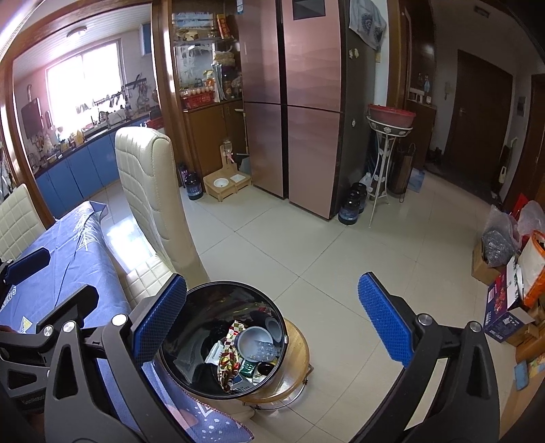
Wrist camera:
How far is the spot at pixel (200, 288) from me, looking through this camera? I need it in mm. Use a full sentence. In this image, the depth of the spot at pixel (200, 288) is roughly 359 mm.
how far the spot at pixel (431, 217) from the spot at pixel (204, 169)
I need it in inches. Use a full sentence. The direct distance between the spot at pixel (431, 217) and the spot at pixel (204, 169) works out to 83.7 in.
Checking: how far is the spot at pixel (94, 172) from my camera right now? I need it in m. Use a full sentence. The estimated depth of the spot at pixel (94, 172) from the camera is 2.129 m.
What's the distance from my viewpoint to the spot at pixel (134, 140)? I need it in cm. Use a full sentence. The distance from the camera to the spot at pixel (134, 140) is 35.8 cm.
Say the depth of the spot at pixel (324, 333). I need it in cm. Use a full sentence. Measured from the camera, the spot at pixel (324, 333) is 89.4 cm away.
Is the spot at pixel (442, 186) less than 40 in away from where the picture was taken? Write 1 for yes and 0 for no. 0
